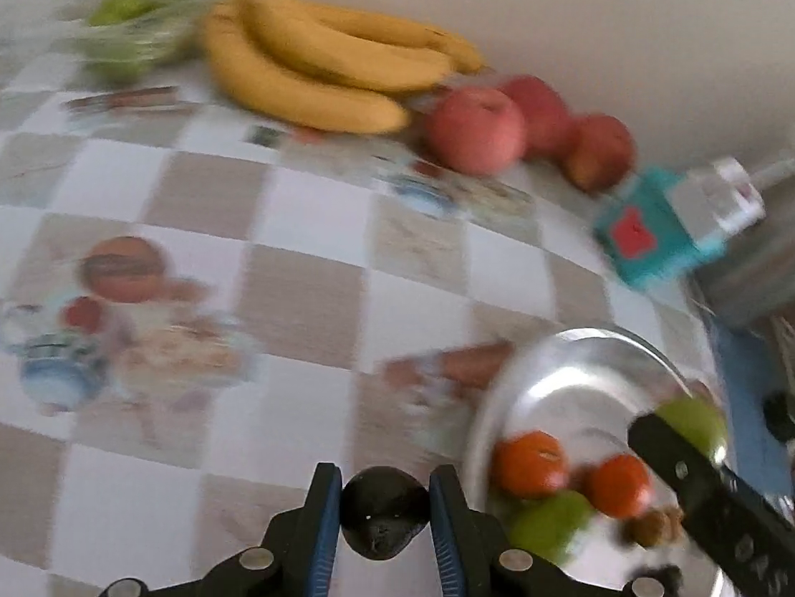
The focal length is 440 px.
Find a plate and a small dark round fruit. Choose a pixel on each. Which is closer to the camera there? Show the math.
Plate: at (581, 384), depth ~ 26.1 cm
Small dark round fruit: at (382, 500), depth ~ 11.1 cm
Comparison: 11.1 < 26.1
Answer: small dark round fruit
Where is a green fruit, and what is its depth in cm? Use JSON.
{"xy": [549, 526], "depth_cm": 18.8}
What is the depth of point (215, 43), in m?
0.228
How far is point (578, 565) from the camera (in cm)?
21.6
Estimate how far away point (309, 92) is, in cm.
24.8
